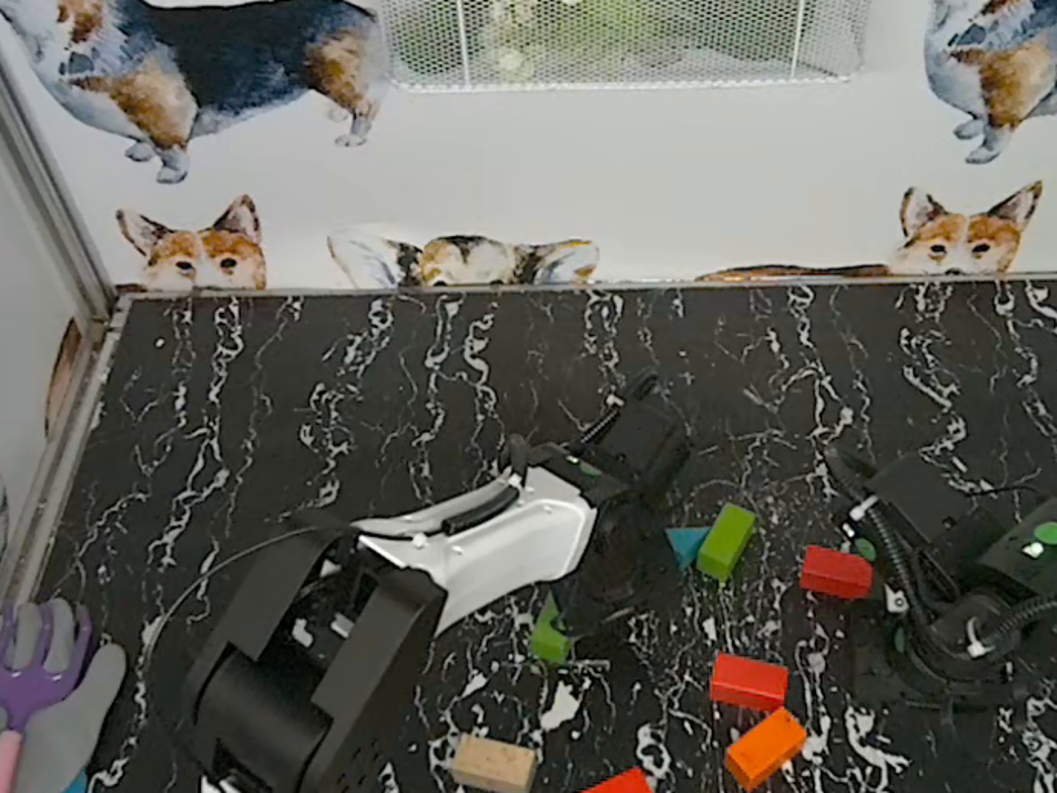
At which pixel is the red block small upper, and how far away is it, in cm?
(833, 574), 99.3 cm
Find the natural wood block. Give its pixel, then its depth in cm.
(500, 767), 87.7 cm
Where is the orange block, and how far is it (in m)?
(769, 749), 0.888 m
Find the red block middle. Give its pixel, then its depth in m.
(740, 683), 0.923 m
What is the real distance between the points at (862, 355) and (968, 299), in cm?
14.5
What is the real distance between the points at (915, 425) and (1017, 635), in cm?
57.4
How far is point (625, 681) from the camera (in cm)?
95.0
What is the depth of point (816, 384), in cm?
115.9
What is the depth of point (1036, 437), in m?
1.119
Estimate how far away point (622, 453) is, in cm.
81.0
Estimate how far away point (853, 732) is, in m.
0.921
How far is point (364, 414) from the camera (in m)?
1.144
